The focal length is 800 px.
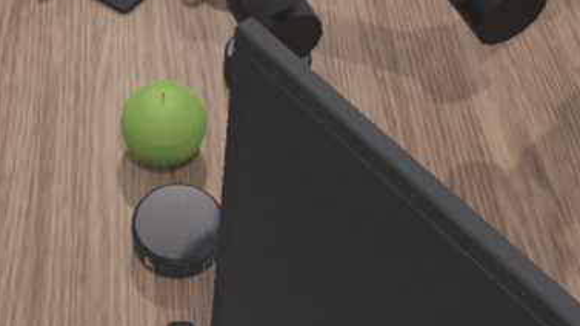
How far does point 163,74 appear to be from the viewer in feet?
2.820

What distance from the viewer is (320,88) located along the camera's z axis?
0.858ft

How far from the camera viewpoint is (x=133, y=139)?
0.745 metres

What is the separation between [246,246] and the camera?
1.225 feet

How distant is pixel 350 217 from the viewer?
0.284m

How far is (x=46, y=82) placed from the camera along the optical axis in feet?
2.741

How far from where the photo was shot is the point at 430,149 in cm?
84.2
